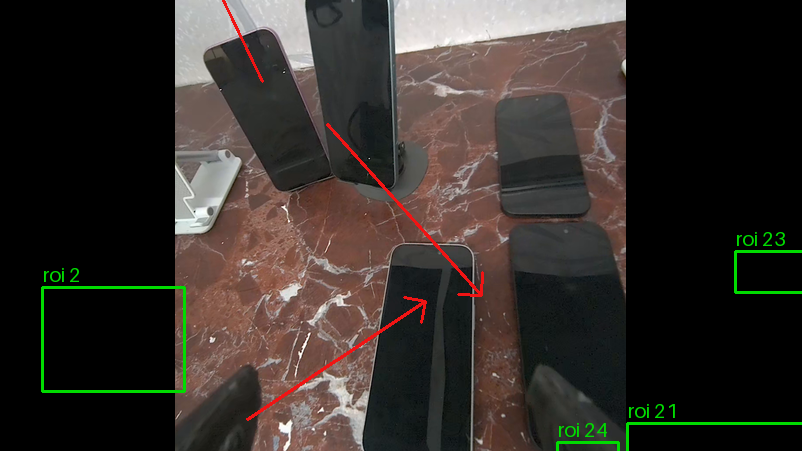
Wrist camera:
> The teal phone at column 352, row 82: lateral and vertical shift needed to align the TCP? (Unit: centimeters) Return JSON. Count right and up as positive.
{"right_cm": -3, "up_cm": 7}
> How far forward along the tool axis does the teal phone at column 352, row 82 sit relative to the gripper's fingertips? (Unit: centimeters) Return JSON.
{"estimate_cm": 19}
